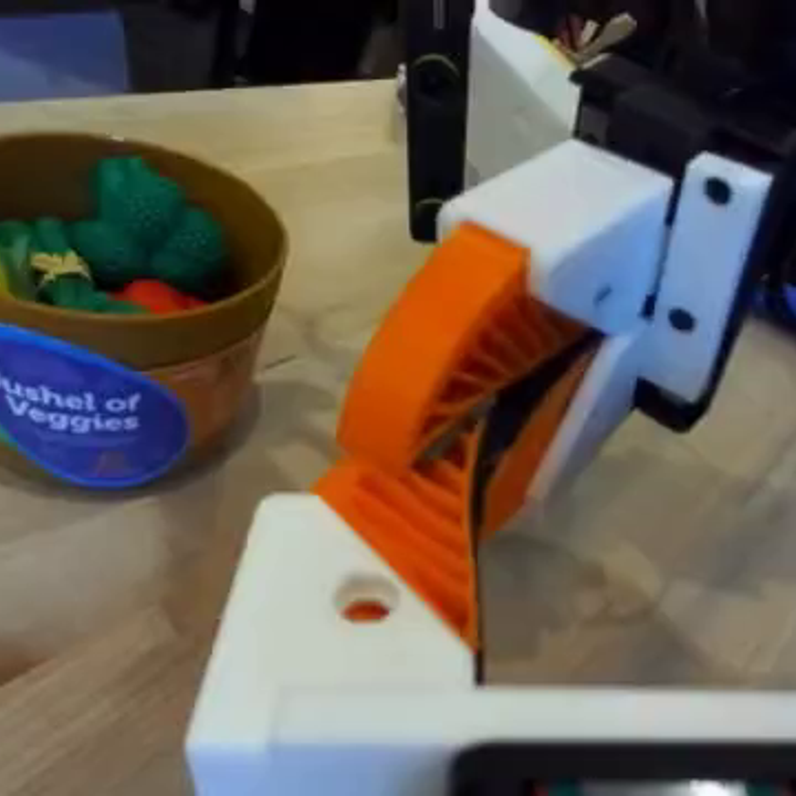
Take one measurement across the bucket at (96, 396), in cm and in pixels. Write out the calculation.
Actual size ≈ 15.1 cm
Edge pixels: (27, 468), (116, 140)
Size in pixels = √((116 − 27)² + (468 − 140)²) = 340 px
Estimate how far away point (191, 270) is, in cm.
35.1
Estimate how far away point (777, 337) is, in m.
0.651
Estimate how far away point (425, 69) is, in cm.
29.7
